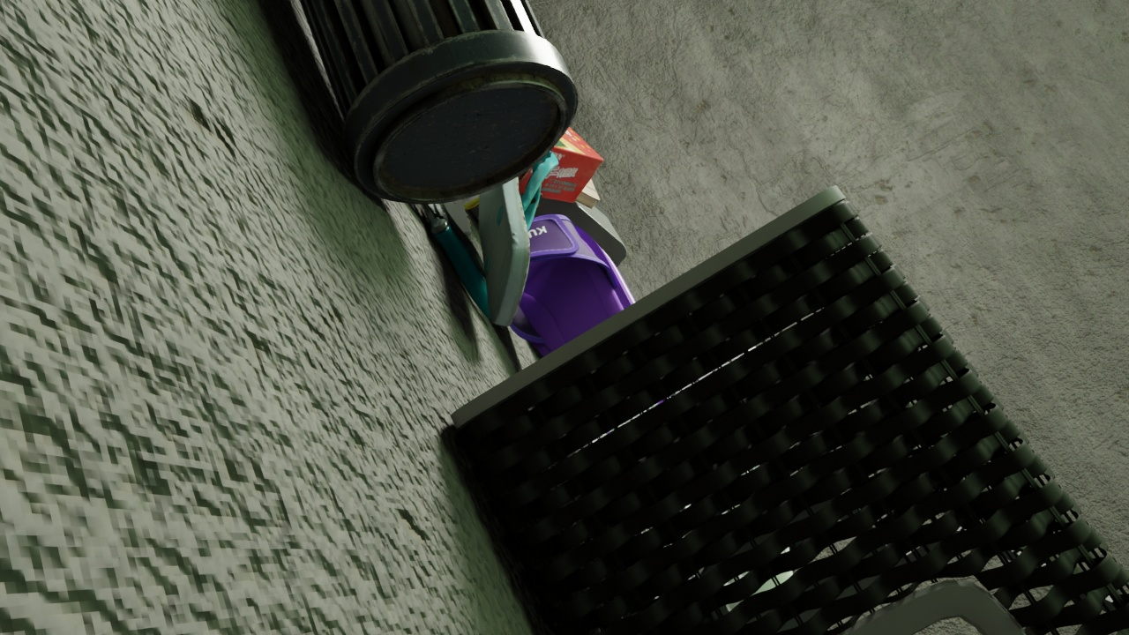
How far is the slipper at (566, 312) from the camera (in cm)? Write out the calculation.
Edge pixels: (549, 214), (466, 423)
True span across the line of sight ≈ 19.1 cm
Span in the image = √((549 − 466)² + (423 − 214)²) = 225 px
Focal length ≈ 810 px
Depth = focal length × true span / span in the image = 810 × 19.1 / 225 = 68.8 cm
